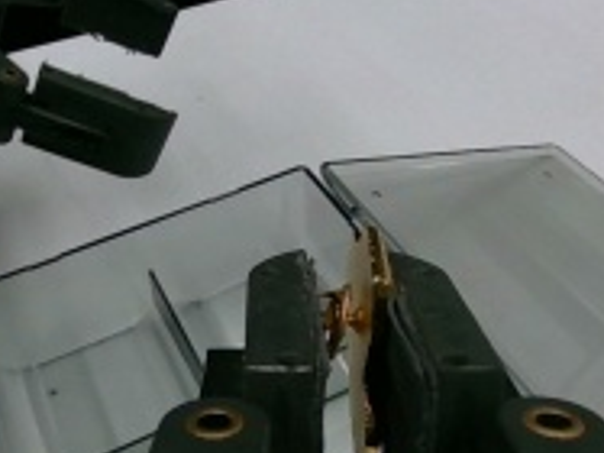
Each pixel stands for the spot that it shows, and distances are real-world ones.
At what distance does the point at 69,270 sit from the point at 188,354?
4.6 cm

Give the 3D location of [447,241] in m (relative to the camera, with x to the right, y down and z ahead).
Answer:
(0.057, 0.006, 0.276)

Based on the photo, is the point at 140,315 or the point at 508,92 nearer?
the point at 140,315

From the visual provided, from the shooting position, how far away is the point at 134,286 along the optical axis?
0.779 feet

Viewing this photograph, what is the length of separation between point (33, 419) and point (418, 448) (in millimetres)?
185

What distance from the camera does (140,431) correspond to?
0.220m

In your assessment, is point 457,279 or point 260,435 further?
point 457,279

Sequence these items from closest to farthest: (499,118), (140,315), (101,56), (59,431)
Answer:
(59,431), (140,315), (499,118), (101,56)

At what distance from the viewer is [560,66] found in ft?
1.185

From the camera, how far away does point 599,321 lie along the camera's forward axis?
0.806 feet

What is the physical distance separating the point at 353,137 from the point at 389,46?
0.081 meters

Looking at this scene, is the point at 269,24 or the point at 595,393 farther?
the point at 269,24

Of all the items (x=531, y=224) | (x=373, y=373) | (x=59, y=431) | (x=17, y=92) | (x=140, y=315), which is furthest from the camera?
(x=531, y=224)

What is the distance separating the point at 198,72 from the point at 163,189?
0.303 ft

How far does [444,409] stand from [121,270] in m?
0.174

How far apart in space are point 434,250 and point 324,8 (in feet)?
0.663

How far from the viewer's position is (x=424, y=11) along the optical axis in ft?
1.342

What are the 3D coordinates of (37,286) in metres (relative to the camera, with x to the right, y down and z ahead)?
(-0.083, 0.019, 0.216)

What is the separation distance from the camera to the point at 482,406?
73 millimetres

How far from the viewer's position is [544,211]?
0.287 m

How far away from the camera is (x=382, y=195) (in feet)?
0.973

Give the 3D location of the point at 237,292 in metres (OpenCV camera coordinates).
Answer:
(-0.024, 0.025, 0.261)

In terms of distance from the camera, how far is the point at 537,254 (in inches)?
10.63
